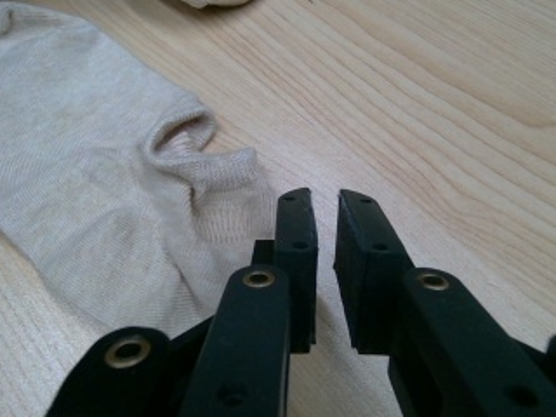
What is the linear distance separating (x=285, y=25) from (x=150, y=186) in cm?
11.0

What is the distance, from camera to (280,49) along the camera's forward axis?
180mm

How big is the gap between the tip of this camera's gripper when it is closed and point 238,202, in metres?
0.04

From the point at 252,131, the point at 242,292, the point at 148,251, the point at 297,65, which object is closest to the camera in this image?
the point at 242,292

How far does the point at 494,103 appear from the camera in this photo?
0.17m

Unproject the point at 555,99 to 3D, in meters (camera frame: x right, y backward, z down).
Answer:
(0.129, -0.169, -0.050)

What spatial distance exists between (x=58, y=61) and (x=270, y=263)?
0.15 metres

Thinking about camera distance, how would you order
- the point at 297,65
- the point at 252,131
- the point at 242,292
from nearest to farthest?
1. the point at 242,292
2. the point at 252,131
3. the point at 297,65

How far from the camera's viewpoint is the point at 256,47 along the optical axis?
0.589 ft

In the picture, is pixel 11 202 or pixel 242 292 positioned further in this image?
pixel 11 202

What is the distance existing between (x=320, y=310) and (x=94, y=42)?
15.7 centimetres

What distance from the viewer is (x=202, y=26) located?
18.6 cm

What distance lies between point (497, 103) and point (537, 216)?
5.8 centimetres

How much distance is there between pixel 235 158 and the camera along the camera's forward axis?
14.3 cm

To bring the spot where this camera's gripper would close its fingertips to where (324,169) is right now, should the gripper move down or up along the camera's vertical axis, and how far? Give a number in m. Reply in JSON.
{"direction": "up", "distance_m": 0.021}

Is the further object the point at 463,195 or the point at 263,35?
the point at 263,35

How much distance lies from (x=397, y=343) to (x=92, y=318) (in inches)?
3.55

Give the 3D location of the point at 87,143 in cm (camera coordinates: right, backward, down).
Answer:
(-7.3, -14.8, -2.5)

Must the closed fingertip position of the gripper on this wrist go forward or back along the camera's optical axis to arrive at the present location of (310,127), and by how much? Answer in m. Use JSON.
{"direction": "forward", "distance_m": 0.043}

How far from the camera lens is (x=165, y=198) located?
0.445 ft

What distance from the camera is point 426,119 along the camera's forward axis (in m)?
0.16

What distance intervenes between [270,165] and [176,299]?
59 millimetres

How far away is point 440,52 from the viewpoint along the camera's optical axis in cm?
18.2

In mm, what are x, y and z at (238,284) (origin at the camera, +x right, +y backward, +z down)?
(-7, -69, 14)

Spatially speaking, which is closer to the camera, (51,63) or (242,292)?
(242,292)

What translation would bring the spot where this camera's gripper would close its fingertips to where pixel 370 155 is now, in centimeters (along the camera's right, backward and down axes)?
(2.4, -3.7, -2.8)

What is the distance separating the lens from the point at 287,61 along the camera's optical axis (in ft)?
0.57
